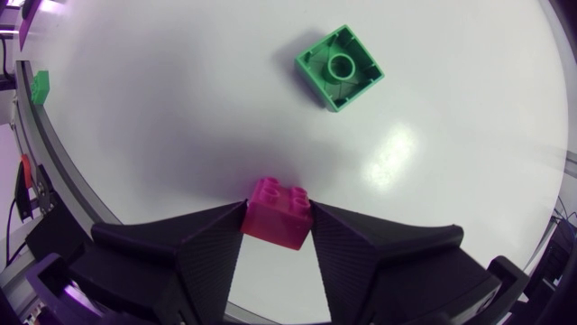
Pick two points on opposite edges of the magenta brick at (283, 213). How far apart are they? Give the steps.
Real size: about 3.9 cm
Edges: (247, 202), (311, 223)
Size in pixels = sqrt((311 - 247)^2 + (223 - 202)^2) = 67 px
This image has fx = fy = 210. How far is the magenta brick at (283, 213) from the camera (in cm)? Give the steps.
Depth = focal length * real size / size in pixels = 210 * 3.9 / 67 = 12.2 cm
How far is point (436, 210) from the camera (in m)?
0.12
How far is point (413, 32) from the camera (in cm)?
9.8
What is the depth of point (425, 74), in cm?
10.3
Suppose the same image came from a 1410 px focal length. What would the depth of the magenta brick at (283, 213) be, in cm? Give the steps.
Depth = focal length * real size / size in pixels = 1410 * 3.9 / 67 = 82.1 cm
